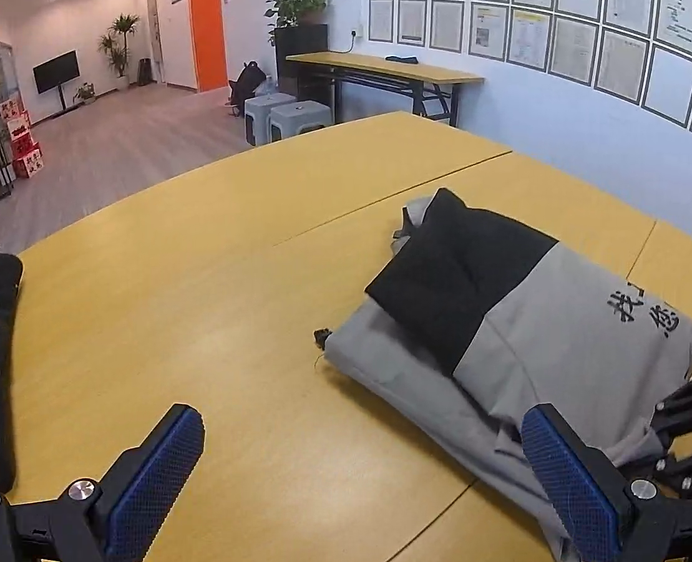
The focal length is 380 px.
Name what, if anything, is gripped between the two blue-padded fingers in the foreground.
Nothing between the fingers.
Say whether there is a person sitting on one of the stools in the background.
No, nobody is.
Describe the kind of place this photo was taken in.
It is an indoor room that looks like an office, with white walls, potted plants and framed papers on the wall.
I want the depth gap: how far behind the yellow table at (208, 285) is the spot at (390, 60)?
62.1 inches.
